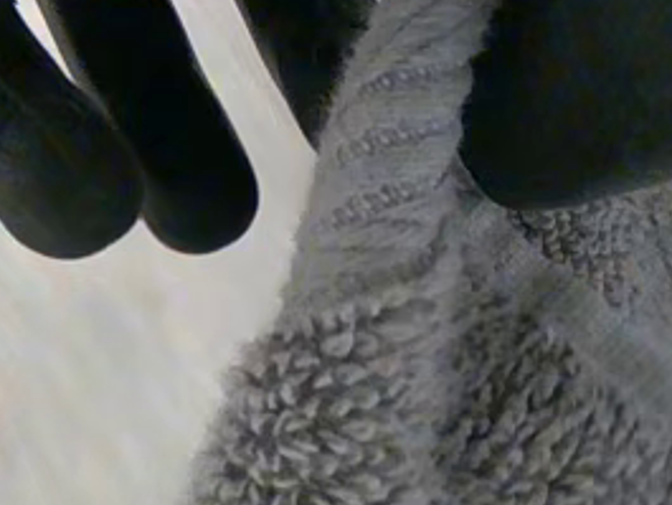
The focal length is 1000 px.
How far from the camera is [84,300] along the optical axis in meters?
0.54

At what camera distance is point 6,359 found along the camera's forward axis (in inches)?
20.70

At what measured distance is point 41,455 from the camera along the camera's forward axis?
1.692ft

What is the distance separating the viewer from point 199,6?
1.987 feet

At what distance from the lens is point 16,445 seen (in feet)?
1.69

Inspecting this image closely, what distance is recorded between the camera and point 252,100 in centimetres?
59.4

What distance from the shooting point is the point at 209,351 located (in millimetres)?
548

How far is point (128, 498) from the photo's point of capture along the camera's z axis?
0.52 m
